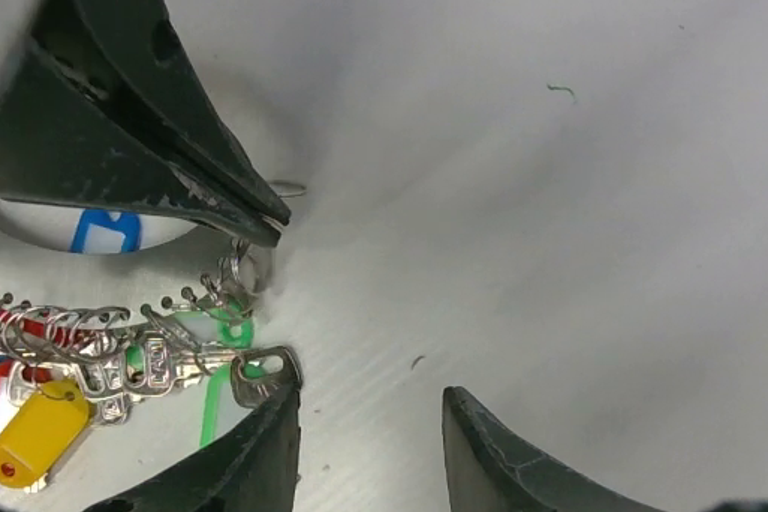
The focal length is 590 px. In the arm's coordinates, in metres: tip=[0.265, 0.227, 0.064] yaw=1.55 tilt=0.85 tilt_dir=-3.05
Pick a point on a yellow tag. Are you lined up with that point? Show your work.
Yellow tag: pixel (47, 425)
Going straight down, the gripper lands at: (392, 372)
Error right in the image ≈ -0.128 m
Error up in the image ≈ -0.021 m
Image right, in the arm's axes = (cos(yaw), sin(yaw)) = (cos(1.55), sin(1.55)) = (0.021, 1.000)
Image up, in the arm's axes = (-sin(yaw), cos(yaw)) = (-1.000, 0.021)
Move = error right × image right + error up × image up = -0.128 × (0.021, 1.000) + (-0.021) × (-1.000, 0.021) = (0.018, -0.128) m
Target = tip + move = (0.265, 0.227) + (0.018, -0.128) = (0.283, 0.099) m
Distance to move = √(0.018² + (-0.128)²) = 0.129 m
Lined up (within 0.02 m)? 0.129 ≥ 0.02, so no
